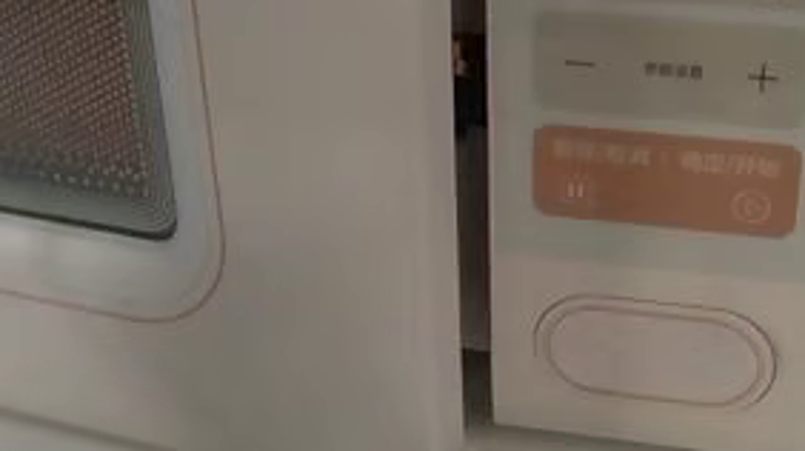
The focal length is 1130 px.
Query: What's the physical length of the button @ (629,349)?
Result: 5.7 cm.
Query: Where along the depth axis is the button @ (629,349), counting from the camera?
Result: 26.9 cm.
